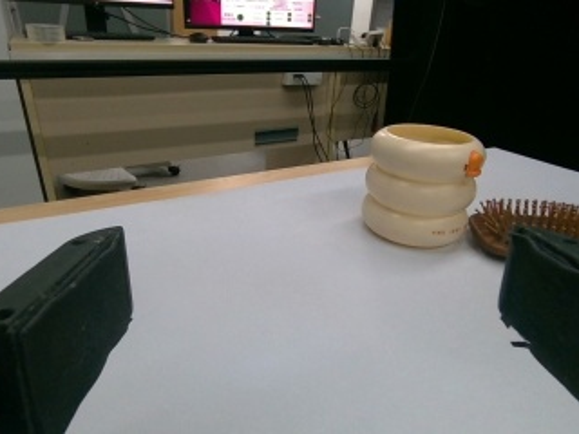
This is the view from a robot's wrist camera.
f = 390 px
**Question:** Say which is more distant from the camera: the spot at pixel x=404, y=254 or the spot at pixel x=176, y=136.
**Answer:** The spot at pixel x=176, y=136

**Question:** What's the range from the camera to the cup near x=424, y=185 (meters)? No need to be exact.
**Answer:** 0.35 m

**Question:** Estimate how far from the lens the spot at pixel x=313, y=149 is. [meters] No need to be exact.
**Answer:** 1.83 m

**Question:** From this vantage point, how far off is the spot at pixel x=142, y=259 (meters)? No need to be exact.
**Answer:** 0.33 m

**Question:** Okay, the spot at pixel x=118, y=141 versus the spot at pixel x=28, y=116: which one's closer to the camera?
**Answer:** The spot at pixel x=28, y=116

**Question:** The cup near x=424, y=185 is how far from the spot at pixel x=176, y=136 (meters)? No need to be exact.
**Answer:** 1.31 m

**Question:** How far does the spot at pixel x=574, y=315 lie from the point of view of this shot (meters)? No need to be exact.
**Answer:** 0.07 m

